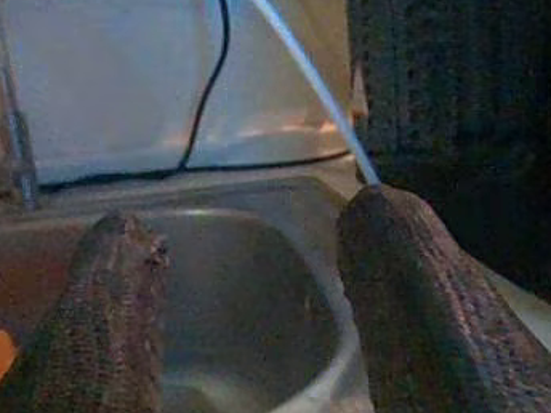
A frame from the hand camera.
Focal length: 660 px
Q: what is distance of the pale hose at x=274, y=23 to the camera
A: Around 34.2 cm.
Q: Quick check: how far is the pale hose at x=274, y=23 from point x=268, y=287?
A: It's about 22.0 cm.
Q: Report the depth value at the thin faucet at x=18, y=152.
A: Roughly 55.0 cm from the viewpoint.
